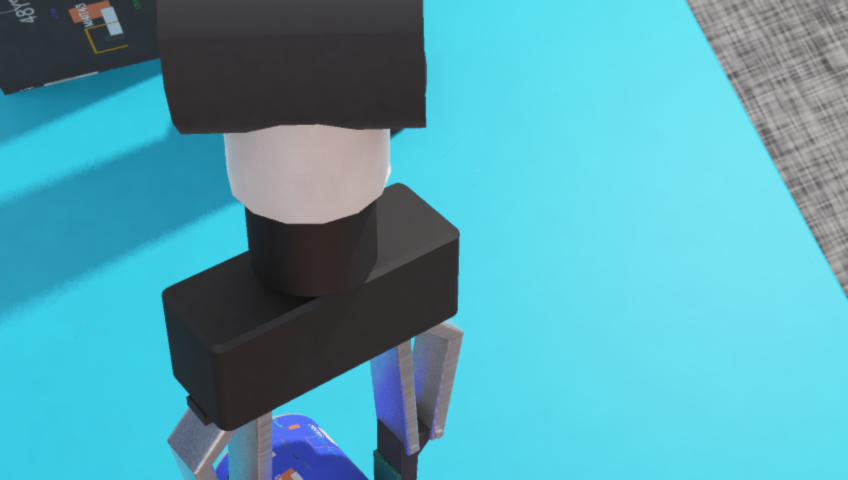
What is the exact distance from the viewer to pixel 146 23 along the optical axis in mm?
1146

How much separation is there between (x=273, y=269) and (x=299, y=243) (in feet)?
0.067

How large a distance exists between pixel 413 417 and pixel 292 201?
0.570 ft

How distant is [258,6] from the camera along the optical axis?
1.632 ft

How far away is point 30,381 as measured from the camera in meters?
1.103

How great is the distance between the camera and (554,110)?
1.178m

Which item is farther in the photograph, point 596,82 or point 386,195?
point 596,82

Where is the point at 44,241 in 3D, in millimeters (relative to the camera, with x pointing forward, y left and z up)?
(1143, 286, -1)

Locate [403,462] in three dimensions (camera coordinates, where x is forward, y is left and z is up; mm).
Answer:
(712, 10, -104)

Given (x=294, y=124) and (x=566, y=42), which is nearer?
(x=294, y=124)

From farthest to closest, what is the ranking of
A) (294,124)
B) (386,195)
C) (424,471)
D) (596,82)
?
(596,82) > (424,471) > (386,195) > (294,124)

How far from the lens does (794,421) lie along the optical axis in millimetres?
1086

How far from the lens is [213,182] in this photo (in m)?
1.159

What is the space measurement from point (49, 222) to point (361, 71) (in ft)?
2.285

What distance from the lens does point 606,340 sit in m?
1.109

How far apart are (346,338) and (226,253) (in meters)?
0.536

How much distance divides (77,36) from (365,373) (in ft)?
1.090

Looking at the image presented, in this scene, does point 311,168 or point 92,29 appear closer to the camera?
point 311,168

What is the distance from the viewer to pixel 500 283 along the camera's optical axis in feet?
3.695

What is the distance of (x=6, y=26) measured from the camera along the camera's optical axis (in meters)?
1.100

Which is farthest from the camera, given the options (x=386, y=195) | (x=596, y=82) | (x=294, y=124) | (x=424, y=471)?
(x=596, y=82)

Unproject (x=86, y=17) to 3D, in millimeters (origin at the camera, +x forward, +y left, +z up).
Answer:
(1117, 248, 164)

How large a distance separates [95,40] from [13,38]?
62mm
